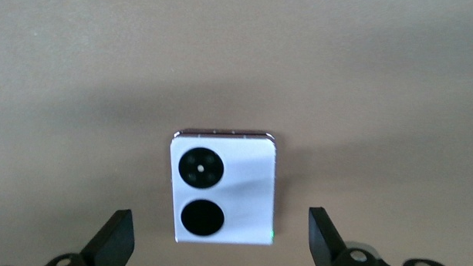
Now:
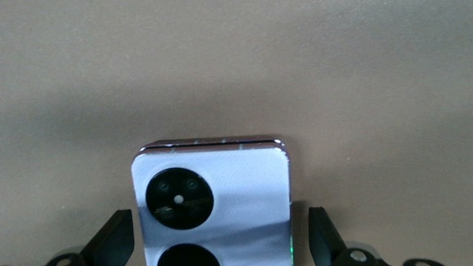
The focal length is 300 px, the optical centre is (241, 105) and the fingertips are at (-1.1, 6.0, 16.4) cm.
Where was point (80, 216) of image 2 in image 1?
[116, 177]
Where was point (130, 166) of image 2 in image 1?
[165, 143]
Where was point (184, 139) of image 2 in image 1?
[206, 128]
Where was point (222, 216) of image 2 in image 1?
[228, 181]
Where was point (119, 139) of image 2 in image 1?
[150, 122]
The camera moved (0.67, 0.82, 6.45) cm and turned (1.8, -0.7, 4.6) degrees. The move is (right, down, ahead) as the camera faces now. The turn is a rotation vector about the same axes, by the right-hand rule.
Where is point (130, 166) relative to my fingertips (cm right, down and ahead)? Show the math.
In image 1: (165, 143)
Lens distortion: small
Corrected for the turn = (165, 143) rotated by (-1.8, 0.7, -4.6) degrees = (172, 158)
Parallax in x = 172 - 130 = 42 px
Pixels from centre = 172 - 241 = -69 px
Depth = (focal length * move right - pixels from centre * move ahead) / parallax = (300 * 0.67 - (-69) * 6.45) / 42 = (201 - (-445.05)) / 42 = 646.05 / 42 = 15.4 cm
Right of the camera = (x - centre x) * depth / focal length = (130 - 241) * 15.4 / 300 = -5.7 cm
Down from the camera = (y - centre y) * depth / focal length = (166 - 105) * 15.4 / 300 = 3.1 cm
Offset = (right, down, depth) - fingertips = (-5.7, 3.1, 15.4) - (-1.1, 6.0, 16.4) = (-4.6, -2.9, -1.0) cm
Between the fingers? no
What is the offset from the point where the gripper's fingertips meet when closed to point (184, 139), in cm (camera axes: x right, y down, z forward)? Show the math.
In image 1: (206, 128)
Lens distortion: small
Corrected for the turn = (206, 128) rotated by (-1.8, 0.7, -4.6) degrees = (212, 140)
Parallax in x = 212 - 184 = 28 px
Pixels from centre = 212 - 241 = -29 px
Depth = (focal length * move right - pixels from centre * move ahead) / parallax = (300 * 0.67 - (-29) * 6.45) / 28 = (201 - (-187.05)) / 28 = 388.05 / 28 = 13.9 cm
Right of the camera = (x - centre x) * depth / focal length = (184 - 241) * 13.9 / 300 = -2.6 cm
Down from the camera = (y - centre y) * depth / focal length = (139 - 105) * 13.9 / 300 = 1.6 cm
Offset = (right, down, depth) - fingertips = (-2.6, 1.6, 13.9) - (-1.1, 6.0, 16.4) = (-1.5, -4.4, -2.5) cm
Between the fingers? no
